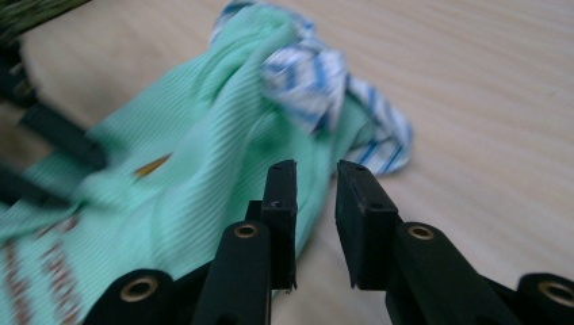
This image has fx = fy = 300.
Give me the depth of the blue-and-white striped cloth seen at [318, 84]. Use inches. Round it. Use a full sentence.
The camera is separated from the blue-and-white striped cloth seen at [318, 84] by 5in.

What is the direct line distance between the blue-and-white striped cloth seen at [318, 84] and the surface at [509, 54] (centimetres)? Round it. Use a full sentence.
Between the blue-and-white striped cloth seen at [318, 84] and the surface at [509, 54], the distance is 14cm.

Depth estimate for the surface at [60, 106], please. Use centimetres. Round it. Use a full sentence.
The surface at [60, 106] appears at a camera distance of 20cm.

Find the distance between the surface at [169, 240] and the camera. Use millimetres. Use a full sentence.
The depth of the surface at [169, 240] is 96mm.

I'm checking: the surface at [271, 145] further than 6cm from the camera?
yep

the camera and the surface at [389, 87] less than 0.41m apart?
yep

